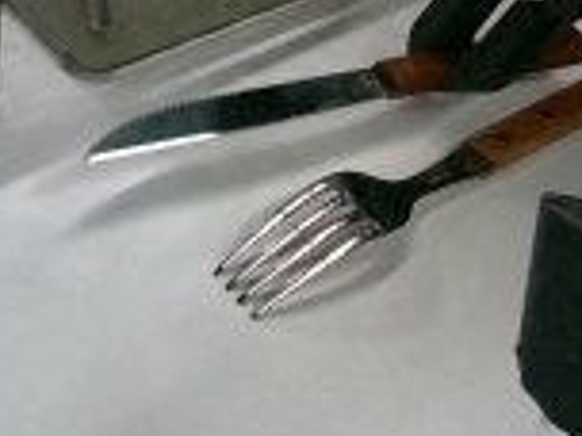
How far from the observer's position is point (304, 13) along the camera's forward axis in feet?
1.08

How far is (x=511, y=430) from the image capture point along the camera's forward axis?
224mm

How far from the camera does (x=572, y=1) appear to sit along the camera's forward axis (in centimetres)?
25.9

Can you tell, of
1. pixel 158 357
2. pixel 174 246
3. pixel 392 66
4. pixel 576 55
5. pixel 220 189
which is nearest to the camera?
pixel 158 357

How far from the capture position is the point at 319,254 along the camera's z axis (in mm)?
233

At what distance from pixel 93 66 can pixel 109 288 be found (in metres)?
0.08

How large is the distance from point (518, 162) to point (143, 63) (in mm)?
133

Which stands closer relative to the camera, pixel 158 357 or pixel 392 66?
pixel 158 357

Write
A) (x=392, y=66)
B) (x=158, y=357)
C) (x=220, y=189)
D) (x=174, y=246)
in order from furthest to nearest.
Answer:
(x=392, y=66) > (x=220, y=189) > (x=174, y=246) > (x=158, y=357)

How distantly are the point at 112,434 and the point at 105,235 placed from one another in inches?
2.36

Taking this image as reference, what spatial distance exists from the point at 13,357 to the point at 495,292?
139mm

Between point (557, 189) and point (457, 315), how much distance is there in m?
0.07

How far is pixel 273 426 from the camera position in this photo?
204mm

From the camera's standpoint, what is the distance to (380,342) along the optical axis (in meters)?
0.23

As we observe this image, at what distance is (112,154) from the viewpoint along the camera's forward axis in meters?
0.24

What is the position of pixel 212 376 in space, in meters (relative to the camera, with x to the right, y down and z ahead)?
(-0.020, 0.039, 0.208)

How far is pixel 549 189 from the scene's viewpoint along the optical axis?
0.963 ft

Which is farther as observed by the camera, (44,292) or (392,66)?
(392,66)

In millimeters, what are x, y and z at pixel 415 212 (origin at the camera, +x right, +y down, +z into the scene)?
(37, -2, 269)

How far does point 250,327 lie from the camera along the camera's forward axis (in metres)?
0.22

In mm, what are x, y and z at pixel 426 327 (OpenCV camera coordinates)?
(36, 30, 239)

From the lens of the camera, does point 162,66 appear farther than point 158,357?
Yes

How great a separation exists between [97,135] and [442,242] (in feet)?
0.36
